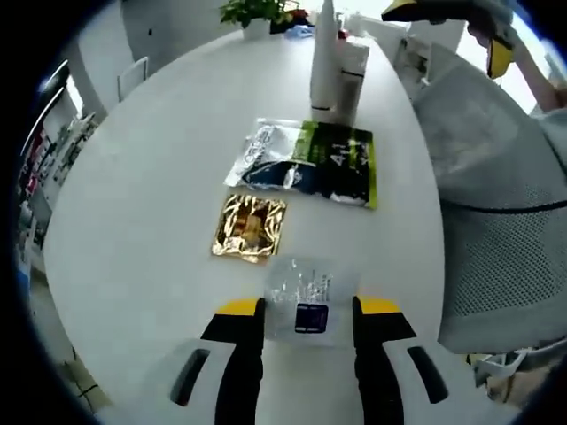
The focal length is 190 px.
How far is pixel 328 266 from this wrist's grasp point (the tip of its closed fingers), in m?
0.028

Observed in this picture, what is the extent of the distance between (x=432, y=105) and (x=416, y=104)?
0.127 feet

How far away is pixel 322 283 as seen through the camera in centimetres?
12.8

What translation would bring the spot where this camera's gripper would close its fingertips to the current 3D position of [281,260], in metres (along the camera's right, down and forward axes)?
(-0.012, -0.019, 0.012)

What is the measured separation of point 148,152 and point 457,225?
1.536 feet

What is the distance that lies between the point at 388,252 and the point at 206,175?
21.3cm

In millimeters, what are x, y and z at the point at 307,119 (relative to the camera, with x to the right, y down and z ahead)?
(9, -138, 237)

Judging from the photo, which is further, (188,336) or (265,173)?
(265,173)

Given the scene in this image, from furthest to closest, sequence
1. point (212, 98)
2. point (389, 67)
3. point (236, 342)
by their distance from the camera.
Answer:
point (389, 67) > point (212, 98) > point (236, 342)

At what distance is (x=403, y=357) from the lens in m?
0.046

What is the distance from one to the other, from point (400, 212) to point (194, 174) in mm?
240

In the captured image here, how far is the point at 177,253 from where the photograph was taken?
158 millimetres

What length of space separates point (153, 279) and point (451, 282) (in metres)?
0.317

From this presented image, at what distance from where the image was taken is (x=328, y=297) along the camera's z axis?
0.124 metres

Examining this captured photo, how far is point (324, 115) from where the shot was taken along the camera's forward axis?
21.2 cm

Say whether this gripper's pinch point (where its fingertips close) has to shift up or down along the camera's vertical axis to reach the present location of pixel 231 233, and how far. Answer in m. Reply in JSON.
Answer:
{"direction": "up", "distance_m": 0.036}

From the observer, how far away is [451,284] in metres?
0.144

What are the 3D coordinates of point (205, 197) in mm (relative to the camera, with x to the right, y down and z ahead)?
(-104, -22, 185)

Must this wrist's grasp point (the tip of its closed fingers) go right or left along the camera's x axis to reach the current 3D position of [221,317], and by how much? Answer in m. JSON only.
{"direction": "left", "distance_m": 0.036}

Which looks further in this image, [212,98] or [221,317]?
[212,98]

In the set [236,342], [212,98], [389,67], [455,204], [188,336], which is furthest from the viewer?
[389,67]

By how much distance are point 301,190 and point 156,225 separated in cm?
17.4

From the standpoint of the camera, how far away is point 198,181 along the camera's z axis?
0.195 metres

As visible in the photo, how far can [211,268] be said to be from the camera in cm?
15.3

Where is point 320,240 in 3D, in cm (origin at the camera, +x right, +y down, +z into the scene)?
(1.7, 2.0, 16.6)

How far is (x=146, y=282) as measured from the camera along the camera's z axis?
0.143 metres

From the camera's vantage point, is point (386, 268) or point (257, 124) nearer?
point (386, 268)
